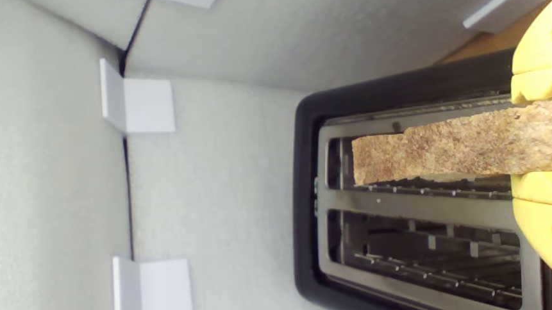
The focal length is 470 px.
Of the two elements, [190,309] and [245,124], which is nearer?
[190,309]

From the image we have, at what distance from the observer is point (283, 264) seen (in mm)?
585

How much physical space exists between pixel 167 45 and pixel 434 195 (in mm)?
350

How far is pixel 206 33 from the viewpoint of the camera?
1.809 feet

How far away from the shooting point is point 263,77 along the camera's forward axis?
652 mm

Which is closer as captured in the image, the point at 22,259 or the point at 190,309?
the point at 22,259

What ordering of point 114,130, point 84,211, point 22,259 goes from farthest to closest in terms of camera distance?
point 114,130 → point 84,211 → point 22,259

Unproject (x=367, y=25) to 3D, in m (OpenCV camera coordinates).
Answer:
(0.111, -0.157, 0.577)

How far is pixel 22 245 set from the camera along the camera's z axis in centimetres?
35.2

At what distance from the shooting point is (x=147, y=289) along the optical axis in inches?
19.56

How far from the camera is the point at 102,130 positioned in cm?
50.9

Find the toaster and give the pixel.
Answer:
[422,259]

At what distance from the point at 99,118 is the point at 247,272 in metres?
0.24

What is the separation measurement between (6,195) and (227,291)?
267 mm

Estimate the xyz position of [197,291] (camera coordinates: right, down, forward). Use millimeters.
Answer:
(-86, 149, 525)

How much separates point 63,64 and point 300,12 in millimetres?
263

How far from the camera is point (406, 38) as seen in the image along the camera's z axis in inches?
24.16

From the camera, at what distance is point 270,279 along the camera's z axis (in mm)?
570
